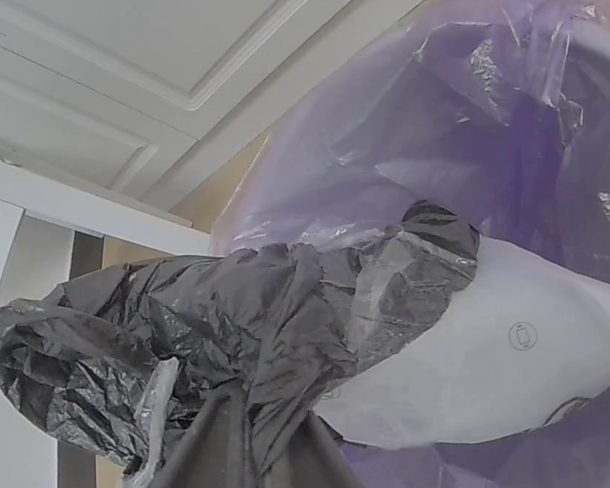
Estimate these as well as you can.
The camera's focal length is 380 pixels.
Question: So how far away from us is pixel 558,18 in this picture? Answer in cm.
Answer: 11.9

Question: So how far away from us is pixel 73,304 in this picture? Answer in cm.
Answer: 9.8

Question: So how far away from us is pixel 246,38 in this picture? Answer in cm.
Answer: 46.2

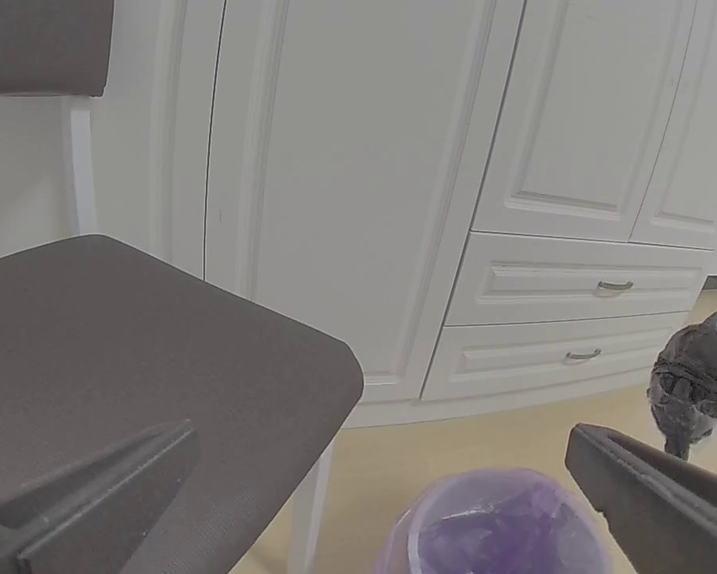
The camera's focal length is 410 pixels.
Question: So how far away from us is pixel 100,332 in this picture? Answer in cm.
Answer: 28.5

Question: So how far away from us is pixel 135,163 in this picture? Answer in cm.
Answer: 47.3

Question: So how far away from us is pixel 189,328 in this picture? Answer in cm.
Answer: 31.4

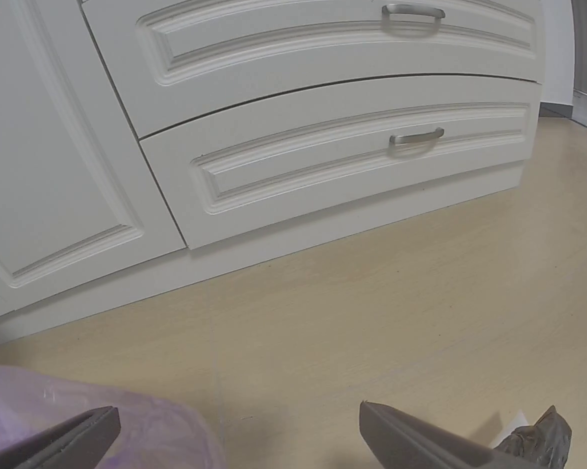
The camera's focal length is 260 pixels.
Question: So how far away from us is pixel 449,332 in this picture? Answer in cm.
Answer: 31.2

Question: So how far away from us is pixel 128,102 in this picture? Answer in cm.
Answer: 25.5

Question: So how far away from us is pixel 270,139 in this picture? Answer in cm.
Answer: 34.6

